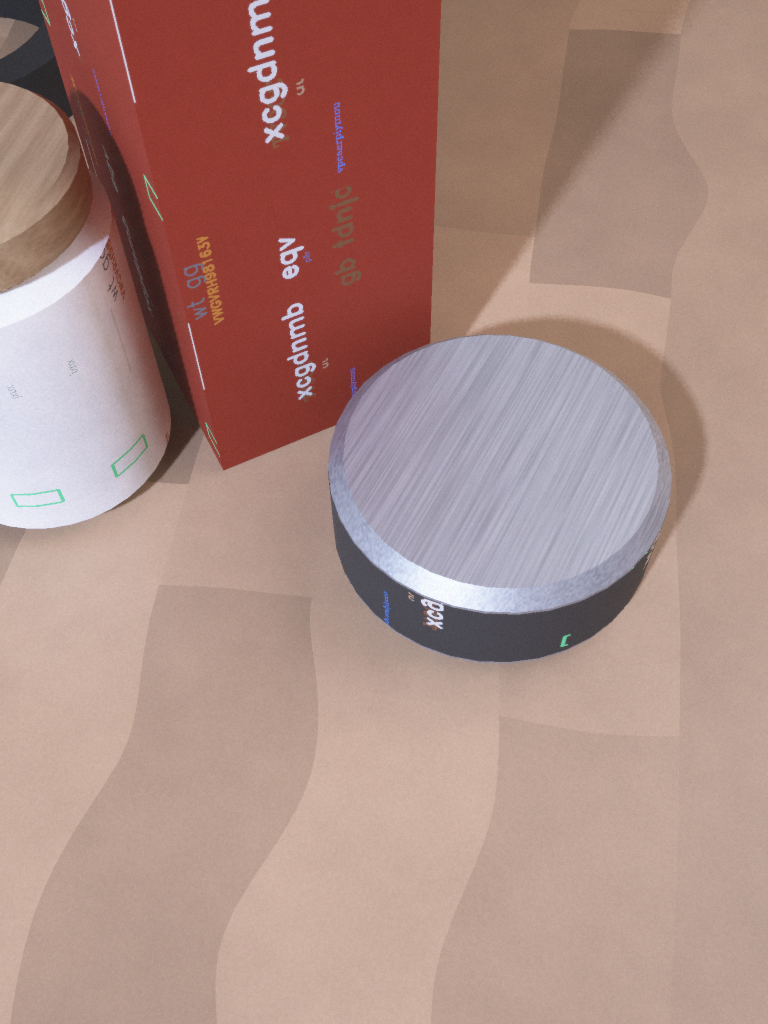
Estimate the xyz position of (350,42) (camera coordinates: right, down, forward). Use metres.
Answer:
(-0.007, -0.094, 0.213)

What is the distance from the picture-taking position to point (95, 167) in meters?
0.29

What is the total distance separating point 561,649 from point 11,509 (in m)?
0.15

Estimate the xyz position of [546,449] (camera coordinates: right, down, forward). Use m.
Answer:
(0.040, -0.015, 0.261)

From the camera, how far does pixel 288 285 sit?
0.843 ft

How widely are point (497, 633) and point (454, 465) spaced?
0.04 metres

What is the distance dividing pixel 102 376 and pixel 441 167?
0.17 metres

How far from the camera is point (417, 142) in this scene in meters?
0.24

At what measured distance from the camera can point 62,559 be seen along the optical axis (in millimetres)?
287

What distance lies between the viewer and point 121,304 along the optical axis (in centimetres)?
25.2

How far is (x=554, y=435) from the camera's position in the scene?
0.26 meters

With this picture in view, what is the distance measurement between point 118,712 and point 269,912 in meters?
0.06

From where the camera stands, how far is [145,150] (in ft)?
0.69

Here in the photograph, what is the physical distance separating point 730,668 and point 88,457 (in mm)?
170

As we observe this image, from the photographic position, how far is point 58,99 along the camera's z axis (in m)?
0.38

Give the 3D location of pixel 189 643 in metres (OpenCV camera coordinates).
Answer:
(-0.050, 0.034, 0.272)

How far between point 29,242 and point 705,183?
24.3 cm

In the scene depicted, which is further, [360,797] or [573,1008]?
[360,797]

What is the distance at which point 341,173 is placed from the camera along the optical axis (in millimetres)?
238

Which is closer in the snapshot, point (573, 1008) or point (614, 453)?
point (573, 1008)
